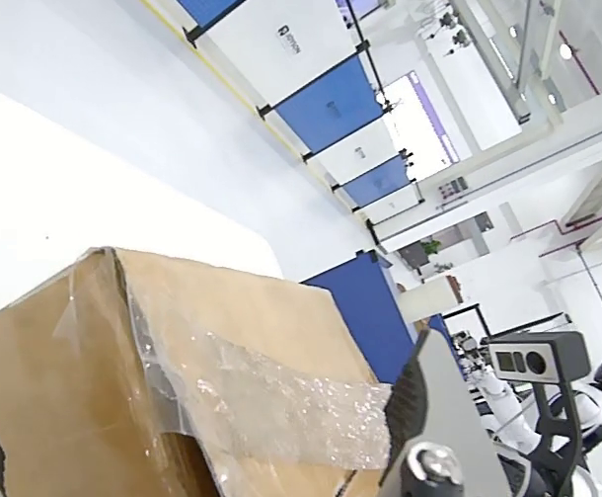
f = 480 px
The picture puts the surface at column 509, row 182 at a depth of 6.39 m.
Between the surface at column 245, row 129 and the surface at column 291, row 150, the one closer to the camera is the surface at column 245, row 129.
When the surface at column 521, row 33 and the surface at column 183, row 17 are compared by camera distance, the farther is the surface at column 521, row 33.
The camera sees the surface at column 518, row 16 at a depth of 6.71 m.
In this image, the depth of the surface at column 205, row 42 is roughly 3.91 m.
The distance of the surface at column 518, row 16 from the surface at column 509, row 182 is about 2.06 m.
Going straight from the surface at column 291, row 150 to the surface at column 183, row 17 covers 2.01 m.
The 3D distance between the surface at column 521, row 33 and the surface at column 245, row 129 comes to 4.20 m.
